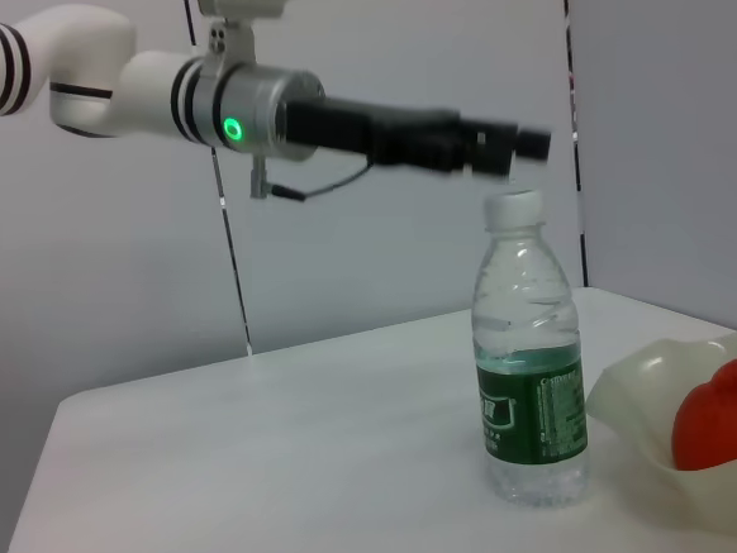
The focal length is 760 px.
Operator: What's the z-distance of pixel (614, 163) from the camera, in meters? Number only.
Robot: 0.817
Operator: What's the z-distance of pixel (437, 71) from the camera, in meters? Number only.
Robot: 0.834
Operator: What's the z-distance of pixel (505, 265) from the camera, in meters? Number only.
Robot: 0.419
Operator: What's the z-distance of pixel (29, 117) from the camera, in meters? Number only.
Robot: 0.755
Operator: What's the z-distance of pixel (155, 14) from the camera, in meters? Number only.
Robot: 0.766
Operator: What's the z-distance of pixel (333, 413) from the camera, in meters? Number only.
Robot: 0.622
